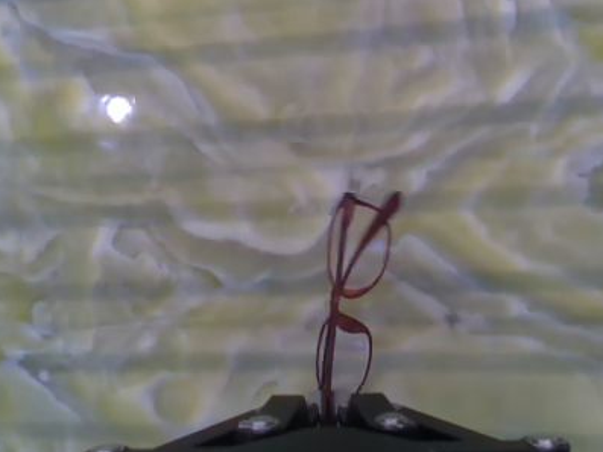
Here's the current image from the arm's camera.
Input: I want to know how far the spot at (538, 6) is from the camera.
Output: 0.303 m
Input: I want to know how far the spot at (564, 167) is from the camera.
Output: 0.310 m
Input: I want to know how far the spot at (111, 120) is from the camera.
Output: 0.366 m
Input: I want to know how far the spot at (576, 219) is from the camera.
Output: 0.312 m
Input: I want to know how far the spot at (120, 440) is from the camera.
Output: 0.392 m
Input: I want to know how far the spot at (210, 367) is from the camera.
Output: 0.372 m
